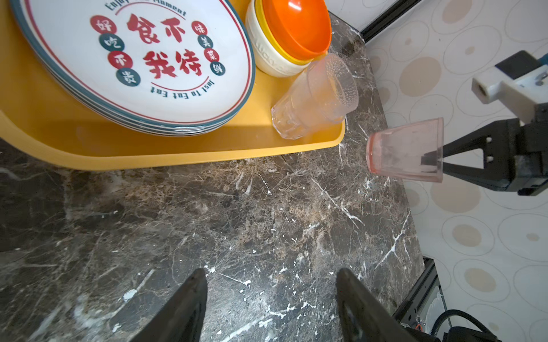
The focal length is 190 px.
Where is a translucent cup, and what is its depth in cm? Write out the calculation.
Location: (320, 97)
Endpoints: (295, 80), (335, 124)
Span in pixels = √((335 − 295)² + (124 − 80)²) = 59 px
Physical span ≈ 7.7 cm
Depth = focal length × physical span ÷ span in pixels = 190 × 7.7 ÷ 59 = 24.8 cm
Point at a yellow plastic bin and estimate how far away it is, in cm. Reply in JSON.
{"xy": [48, 125], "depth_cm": 15.7}
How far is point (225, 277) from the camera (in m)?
0.222
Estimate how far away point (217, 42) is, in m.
0.242
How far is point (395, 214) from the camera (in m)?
0.506
